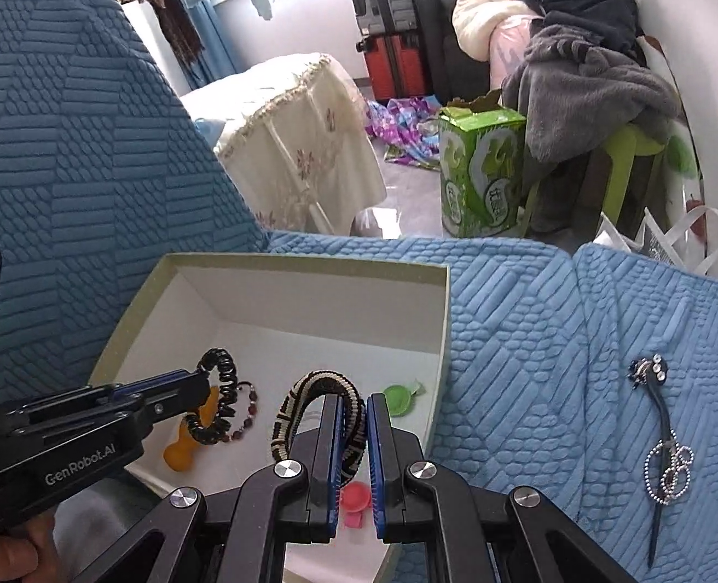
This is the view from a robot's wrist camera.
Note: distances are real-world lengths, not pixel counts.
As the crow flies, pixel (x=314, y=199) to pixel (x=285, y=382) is 38.7 centimetres.
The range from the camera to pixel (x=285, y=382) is 28.4 centimetres.
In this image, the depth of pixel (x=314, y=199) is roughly 58.3 centimetres.
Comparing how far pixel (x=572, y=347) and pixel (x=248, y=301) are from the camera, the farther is pixel (x=248, y=301).
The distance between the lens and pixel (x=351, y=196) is 79.6 centimetres.
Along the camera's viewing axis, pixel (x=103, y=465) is 7.7 centimetres out.
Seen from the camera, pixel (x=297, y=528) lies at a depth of 6.1 centimetres.
